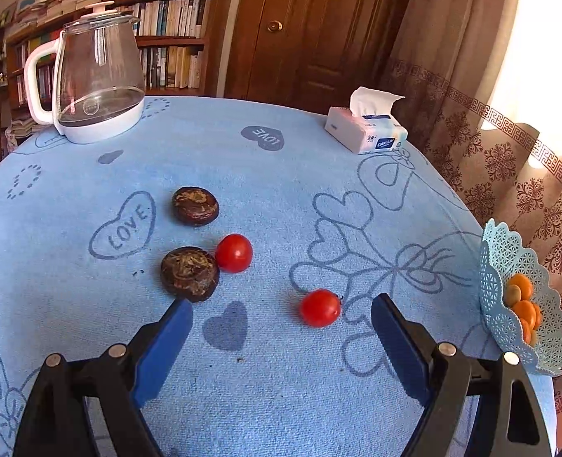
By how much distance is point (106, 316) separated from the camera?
0.14 meters

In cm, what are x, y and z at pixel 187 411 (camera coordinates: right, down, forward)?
(-5.5, 10.7, 11.2)

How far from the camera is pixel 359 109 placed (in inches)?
14.58

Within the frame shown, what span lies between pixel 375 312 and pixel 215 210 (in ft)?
0.51

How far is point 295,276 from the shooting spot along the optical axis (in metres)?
0.20

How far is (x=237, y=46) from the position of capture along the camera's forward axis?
3.446 feet

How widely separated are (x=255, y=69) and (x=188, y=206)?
124.3cm

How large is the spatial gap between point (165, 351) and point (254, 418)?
82mm

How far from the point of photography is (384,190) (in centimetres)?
31.5

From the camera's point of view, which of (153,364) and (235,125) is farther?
(235,125)

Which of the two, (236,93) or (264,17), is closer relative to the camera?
(264,17)

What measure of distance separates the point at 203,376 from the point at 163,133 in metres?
0.31

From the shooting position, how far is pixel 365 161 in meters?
0.36

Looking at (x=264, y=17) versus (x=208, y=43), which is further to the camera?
(x=264, y=17)

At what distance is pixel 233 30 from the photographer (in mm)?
988

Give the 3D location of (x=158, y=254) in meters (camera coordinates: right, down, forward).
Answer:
(-0.097, 0.020, 0.184)

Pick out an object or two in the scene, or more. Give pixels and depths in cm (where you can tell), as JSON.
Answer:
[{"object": "tissue box", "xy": [367, 129], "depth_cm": 35.2}, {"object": "glass kettle", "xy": [95, 76]}, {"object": "basket", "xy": [507, 286]}, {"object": "blue tablecloth", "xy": [276, 389], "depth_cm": 13.4}]

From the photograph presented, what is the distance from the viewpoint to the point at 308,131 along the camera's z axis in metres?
0.40
